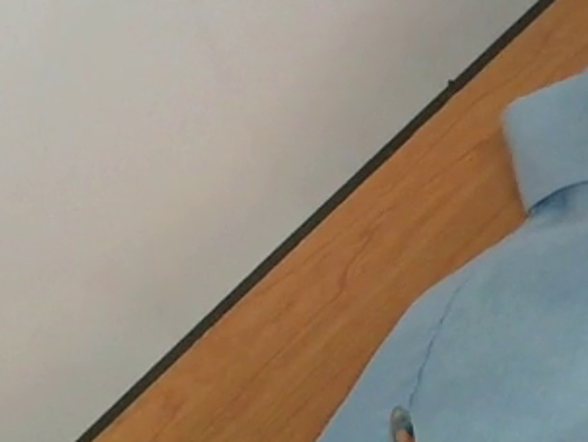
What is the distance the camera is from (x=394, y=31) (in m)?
0.358

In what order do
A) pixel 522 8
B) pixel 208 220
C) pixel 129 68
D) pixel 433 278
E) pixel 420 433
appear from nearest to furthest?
pixel 420 433 → pixel 433 278 → pixel 129 68 → pixel 208 220 → pixel 522 8

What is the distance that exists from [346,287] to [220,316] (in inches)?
3.38

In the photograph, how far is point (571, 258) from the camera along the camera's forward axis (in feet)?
0.734

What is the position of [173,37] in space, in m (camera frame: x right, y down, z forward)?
(-0.045, -0.070, 0.310)

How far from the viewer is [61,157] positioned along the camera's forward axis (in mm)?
305

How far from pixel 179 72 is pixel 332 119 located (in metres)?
0.077

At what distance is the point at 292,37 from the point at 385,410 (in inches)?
6.83

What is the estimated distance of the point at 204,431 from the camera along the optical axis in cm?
28.3

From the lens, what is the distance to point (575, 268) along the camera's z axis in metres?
0.221

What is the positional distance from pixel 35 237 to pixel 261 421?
11.6cm

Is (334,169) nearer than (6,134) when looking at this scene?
No

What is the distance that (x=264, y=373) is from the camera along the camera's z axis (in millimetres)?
287

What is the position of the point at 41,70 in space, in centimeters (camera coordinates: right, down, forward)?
(-8.9, -5.3, 29.1)

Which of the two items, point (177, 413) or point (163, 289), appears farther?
point (163, 289)

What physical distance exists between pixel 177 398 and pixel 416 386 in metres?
0.115

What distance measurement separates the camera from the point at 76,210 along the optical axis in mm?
315

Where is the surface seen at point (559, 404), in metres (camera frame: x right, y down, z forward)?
(0.073, 0.050, 0.199)

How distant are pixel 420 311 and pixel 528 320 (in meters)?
0.037

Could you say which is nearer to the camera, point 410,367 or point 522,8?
point 410,367

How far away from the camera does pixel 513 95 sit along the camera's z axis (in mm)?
321

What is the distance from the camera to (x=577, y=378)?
201 millimetres

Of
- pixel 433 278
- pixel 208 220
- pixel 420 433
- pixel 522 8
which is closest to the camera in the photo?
pixel 420 433
